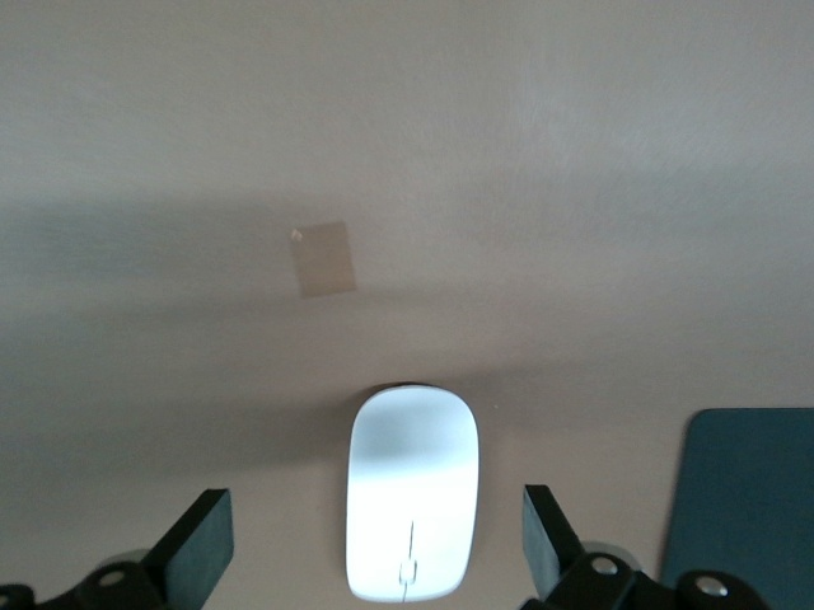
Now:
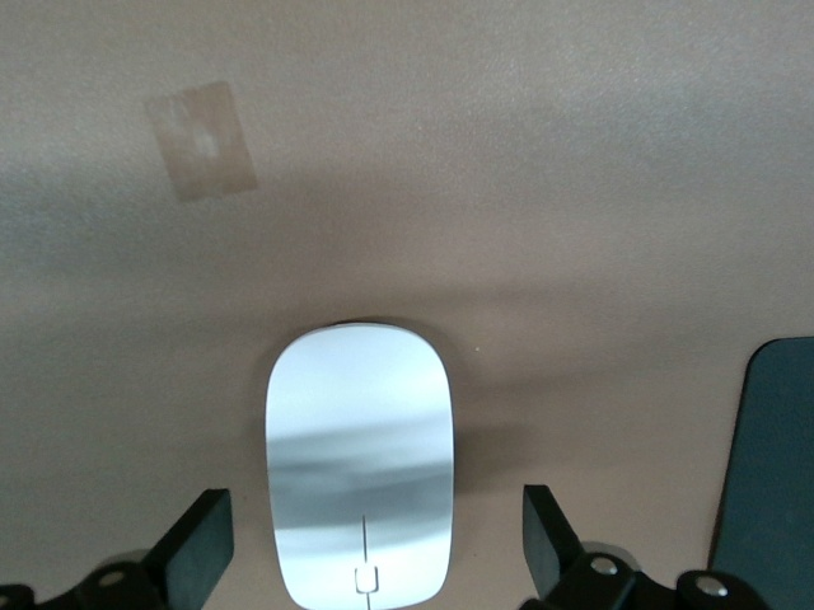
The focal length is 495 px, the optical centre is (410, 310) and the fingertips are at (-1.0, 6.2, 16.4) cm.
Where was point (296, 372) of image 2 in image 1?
[375, 418]
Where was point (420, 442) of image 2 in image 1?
[455, 472]
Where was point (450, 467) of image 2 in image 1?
[475, 490]
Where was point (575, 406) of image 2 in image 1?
[563, 450]
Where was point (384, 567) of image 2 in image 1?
[422, 563]
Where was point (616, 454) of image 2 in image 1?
[591, 488]
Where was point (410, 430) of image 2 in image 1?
[450, 463]
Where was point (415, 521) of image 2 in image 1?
[447, 529]
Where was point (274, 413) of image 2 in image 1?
[355, 446]
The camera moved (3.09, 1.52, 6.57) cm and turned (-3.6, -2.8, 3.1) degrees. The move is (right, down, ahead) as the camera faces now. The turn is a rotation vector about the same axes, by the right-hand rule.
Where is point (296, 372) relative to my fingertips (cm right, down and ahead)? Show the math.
Same point in image 1: (375, 418)
Lens distortion: small
Corrected for the turn = (375, 418) rotated by (3.6, 2.8, -3.1) degrees = (404, 387)
Shift in x = 404 − 296 = 108 px
Pixels from centre = 404 − 410 = -6 px
Depth = (focal length × move right − pixels from centre × move ahead) / shift = (495 × 3.09 − (-6) × 6.57) / 108 = (1529.55 − (-39.42)) / 108 = 1568.97 / 108 = 14.5 cm
Right of the camera = (x − centre x) × depth / focal length = (296 − 410) × 14.5 / 495 = -3.3 cm
Down from the camera = (y − centre y) × depth / focal length = (372 − 310) × 14.5 / 495 = 1.8 cm
Offset = (right, down, depth) − fingertips = (-3.3, 1.8, 14.5) − (-1.0, 6.2, 16.4) = (-2.3, -4.4, -1.9) cm
Between the fingers? no
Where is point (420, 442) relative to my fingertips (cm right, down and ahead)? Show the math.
Same point in image 1: (455, 472)
Lens distortion: small
Corrected for the turn = (455, 472) rotated by (3.6, 2.8, -3.1) degrees = (486, 436)
Shift in x = 486 − 420 = 66 px
Pixels from centre = 486 − 410 = 76 px
Depth = (focal length × move right − pixels from centre × move ahead) / shift = (495 × 3.09 − 76 × 6.57) / 66 = (1529.55 − 499.32) / 66 = 1030.23 / 66 = 15.6 cm
Right of the camera = (x − centre x) × depth / focal length = (420 − 410) × 15.6 / 495 = 0.3 cm
Down from the camera = (y − centre y) × depth / focal length = (442 − 310) × 15.6 / 495 = 4.2 cm
Offset = (right, down, depth) − fingertips = (0.3, 4.2, 15.6) − (-1.0, 6.2, 16.4) = (1.3, -2.0, -0.8) cm
Between the fingers? no
